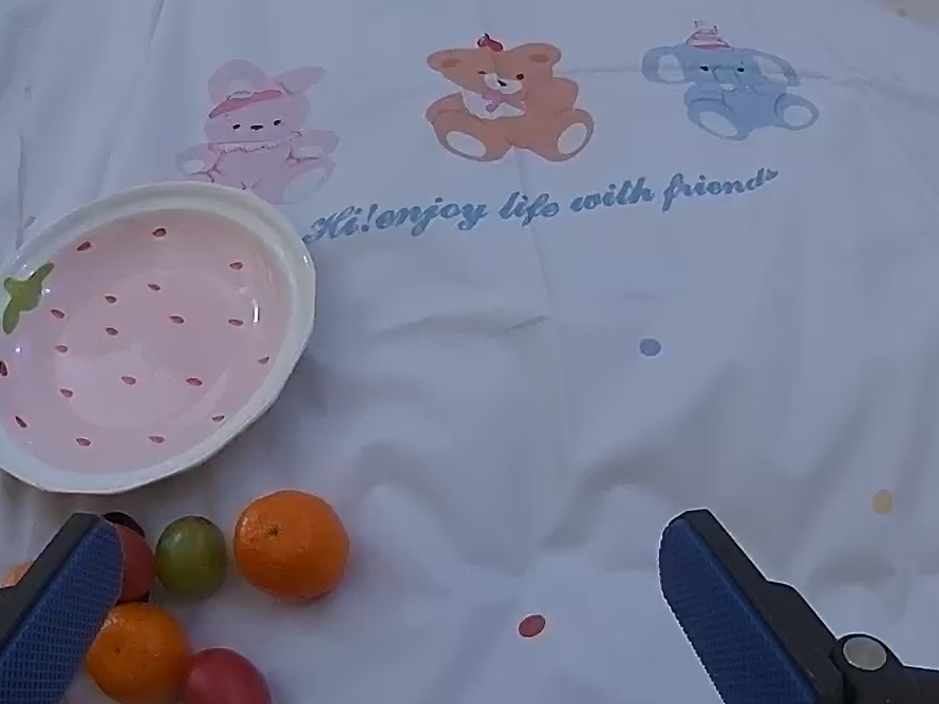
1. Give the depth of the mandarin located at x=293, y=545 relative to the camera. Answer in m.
0.225
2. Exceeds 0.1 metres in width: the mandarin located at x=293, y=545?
no
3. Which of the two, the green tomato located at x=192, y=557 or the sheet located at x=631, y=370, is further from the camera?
sheet
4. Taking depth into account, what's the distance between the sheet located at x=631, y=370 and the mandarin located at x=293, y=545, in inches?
6.4
